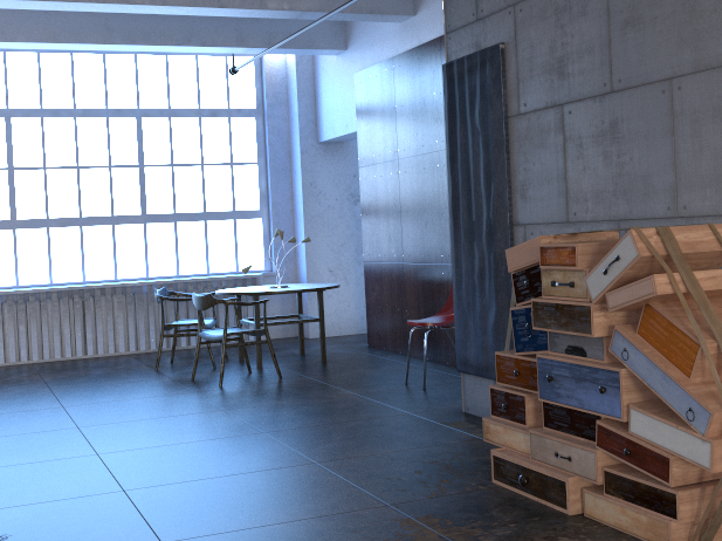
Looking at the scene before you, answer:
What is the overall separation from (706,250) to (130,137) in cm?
980

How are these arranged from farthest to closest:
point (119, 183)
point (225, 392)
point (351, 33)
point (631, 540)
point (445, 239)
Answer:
point (119, 183)
point (351, 33)
point (445, 239)
point (225, 392)
point (631, 540)

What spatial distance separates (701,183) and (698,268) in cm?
69

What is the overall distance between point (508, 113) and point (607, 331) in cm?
246

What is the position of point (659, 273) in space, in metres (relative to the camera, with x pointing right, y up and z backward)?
(1.27, -0.01, -4.36)

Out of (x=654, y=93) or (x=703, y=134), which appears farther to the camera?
(x=654, y=93)

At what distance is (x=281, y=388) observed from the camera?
917 centimetres

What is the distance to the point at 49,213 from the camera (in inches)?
497

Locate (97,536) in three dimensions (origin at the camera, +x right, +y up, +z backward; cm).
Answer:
(-121, -123, -486)

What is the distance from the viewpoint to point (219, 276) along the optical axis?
13022 millimetres

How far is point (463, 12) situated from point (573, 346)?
3.15 metres

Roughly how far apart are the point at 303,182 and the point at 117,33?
3.13m

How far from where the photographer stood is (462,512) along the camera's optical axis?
489 cm

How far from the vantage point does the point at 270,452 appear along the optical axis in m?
6.49

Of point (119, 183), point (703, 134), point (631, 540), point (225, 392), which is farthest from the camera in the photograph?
point (119, 183)

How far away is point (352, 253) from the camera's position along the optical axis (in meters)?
13.5

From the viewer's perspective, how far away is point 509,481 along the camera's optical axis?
524cm

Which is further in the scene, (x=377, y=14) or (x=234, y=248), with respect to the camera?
(x=234, y=248)

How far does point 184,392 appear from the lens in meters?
9.22

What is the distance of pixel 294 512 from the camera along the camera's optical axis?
508 cm

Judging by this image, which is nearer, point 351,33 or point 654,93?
point 654,93

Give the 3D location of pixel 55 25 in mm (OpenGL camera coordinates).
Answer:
(-3201, 2573, -10943)

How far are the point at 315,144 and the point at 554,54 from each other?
7415 mm
